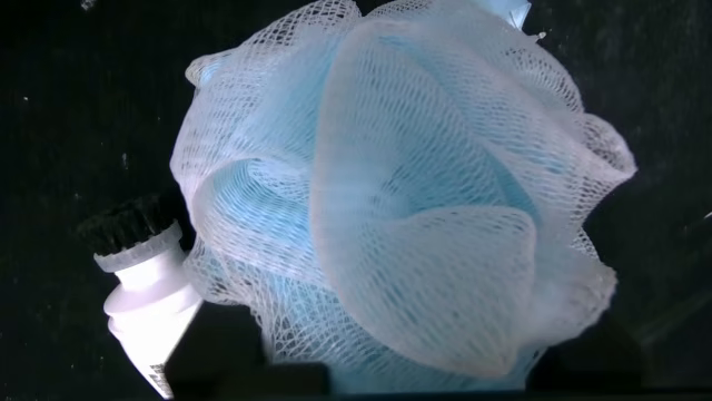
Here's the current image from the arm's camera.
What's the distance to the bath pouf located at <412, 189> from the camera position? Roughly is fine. 0.08m
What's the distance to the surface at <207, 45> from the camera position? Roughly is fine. 0.12m
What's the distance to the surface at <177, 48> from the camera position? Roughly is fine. 0.12m
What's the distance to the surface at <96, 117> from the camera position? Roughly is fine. 0.12m
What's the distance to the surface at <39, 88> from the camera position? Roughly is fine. 0.11m
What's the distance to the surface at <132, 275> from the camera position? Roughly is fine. 0.11m
